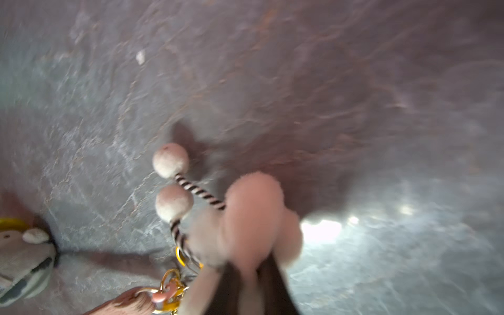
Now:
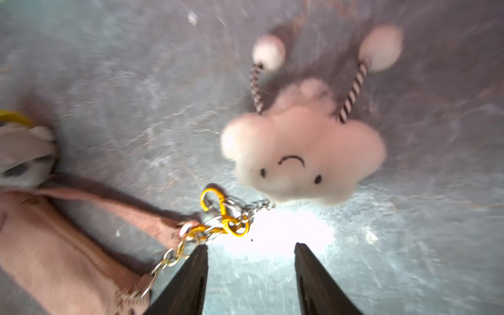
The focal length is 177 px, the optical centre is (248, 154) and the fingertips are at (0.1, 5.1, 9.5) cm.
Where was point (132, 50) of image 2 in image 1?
[90, 114]
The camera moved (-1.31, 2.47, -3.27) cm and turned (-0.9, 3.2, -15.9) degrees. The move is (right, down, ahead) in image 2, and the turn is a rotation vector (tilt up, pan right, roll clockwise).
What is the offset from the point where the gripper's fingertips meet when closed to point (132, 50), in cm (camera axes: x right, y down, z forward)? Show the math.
Match in image 1: (90, 114)
Lens distortion: small
With the camera's turn undone = (90, 114) rotated by (0.9, -3.2, 15.9) degrees = (89, 63)
Parallax in x = 89 − 132 = -43 px
Pixels from centre = 89 − 248 = -159 px
Depth = (focal length × move right − pixels from centre × move ahead) ÷ parallax = (177 × (-1.31) − (-159) × (-3.27)) ÷ (-43) = (-231.87 − 519.93) ÷ (-43) = -751.8 ÷ (-43) = 17.5 cm
Right of the camera ≈ -11.5 cm
Down from the camera ≈ -9.6 cm
Offset = (right, down, depth) − fingertips = (-11.5, -9.6, 17.5) − (0.1, 5.1, 9.5) = (-11.6, -14.7, 8.0) cm
Would the fingertips close on that exact spot? no
